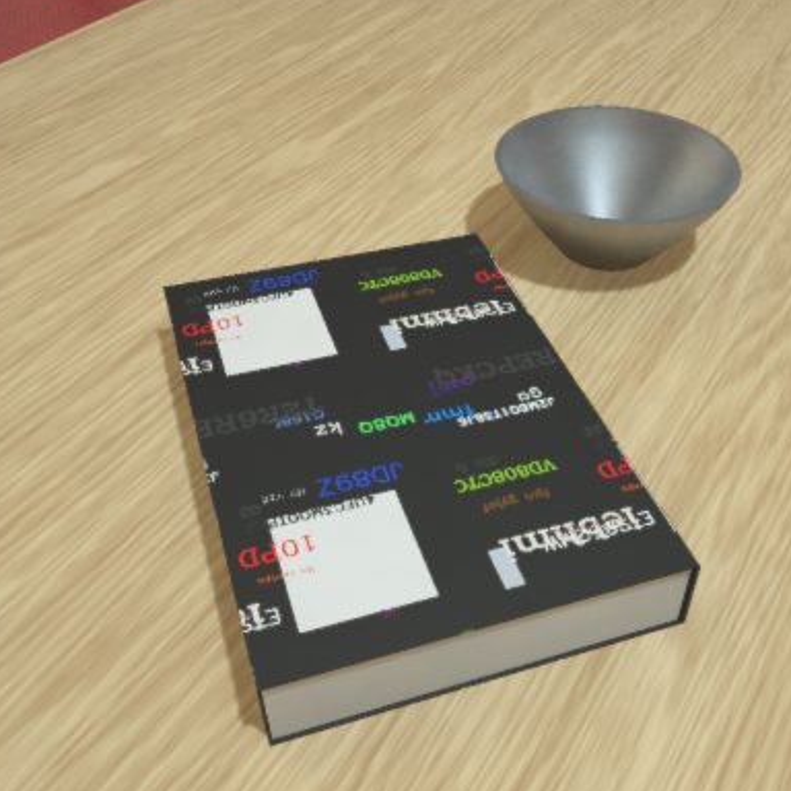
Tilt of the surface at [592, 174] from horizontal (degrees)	52
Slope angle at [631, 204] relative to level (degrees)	49
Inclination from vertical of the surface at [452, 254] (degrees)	90
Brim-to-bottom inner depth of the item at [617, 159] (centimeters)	5.3
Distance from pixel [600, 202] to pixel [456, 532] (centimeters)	30.5
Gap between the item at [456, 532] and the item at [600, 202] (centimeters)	2.9
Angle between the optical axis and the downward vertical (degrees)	49
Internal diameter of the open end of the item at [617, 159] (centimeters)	12.9
